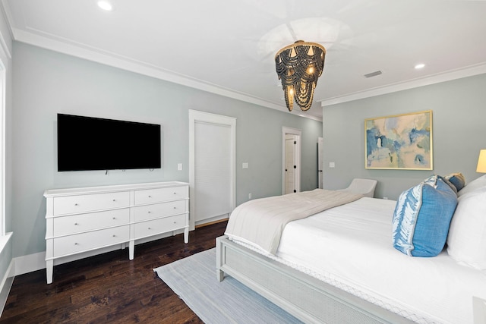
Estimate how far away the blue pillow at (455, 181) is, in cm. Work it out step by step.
Edges: (446, 175), (460, 190)
Physical span: about 18.1 cm
Span in pixels = sqrt((460 - 446)^2 + (190 - 175)^2) = 21 px
Focal length: about 220 px
Distance = focal length * physical span / span in pixels = 220 * 18.1 / 21 = 189.6 cm
